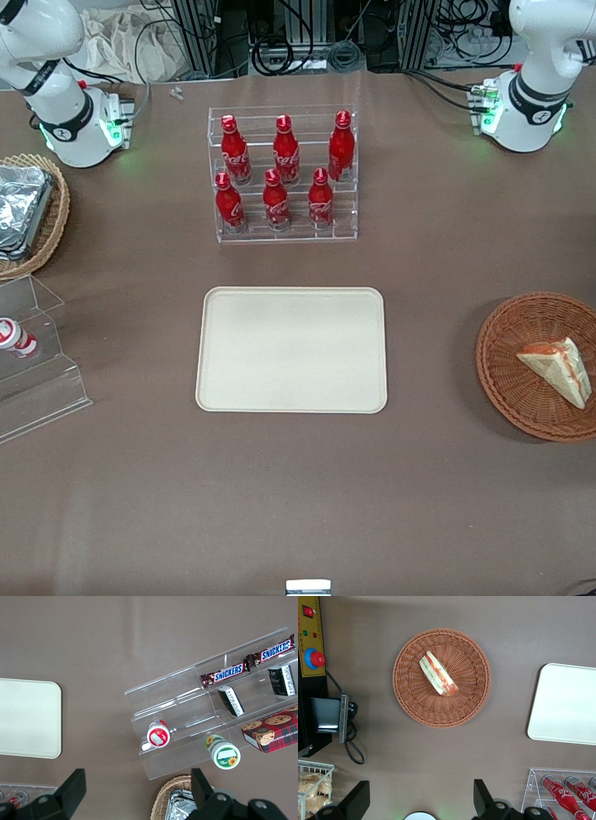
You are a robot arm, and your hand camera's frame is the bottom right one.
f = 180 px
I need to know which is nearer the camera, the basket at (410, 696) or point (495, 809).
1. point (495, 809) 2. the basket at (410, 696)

1.

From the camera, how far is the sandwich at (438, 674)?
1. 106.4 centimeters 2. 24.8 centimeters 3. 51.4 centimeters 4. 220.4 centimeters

3.

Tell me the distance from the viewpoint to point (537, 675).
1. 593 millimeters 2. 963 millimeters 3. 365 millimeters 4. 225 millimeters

1.

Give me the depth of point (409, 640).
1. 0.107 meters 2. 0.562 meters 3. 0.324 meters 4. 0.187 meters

2.

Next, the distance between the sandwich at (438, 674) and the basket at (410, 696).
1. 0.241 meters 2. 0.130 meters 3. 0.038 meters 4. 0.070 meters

2.

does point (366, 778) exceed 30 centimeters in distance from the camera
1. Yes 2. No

1.

